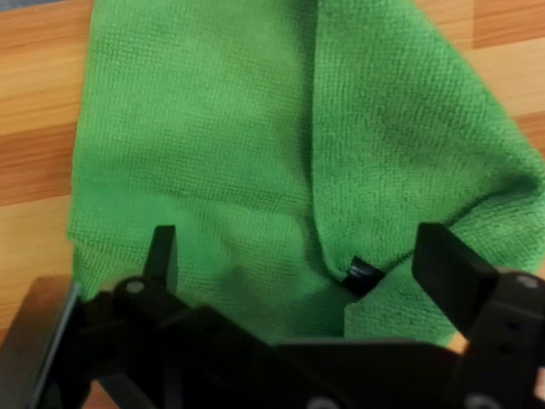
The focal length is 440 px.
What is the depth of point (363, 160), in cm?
16.9
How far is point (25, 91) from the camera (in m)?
0.177
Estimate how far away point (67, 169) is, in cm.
18.8
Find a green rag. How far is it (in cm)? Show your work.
Location: (294, 129)
Opposite edges: (74, 157), (541, 159)
Size in pixels = √((541 - 74)² + (159 - 157)²) = 467 px
True size ≈ 17.2 cm
Distance = focal length · true size / size in pixels = 440 · 17.2 / 467 = 16.2 cm
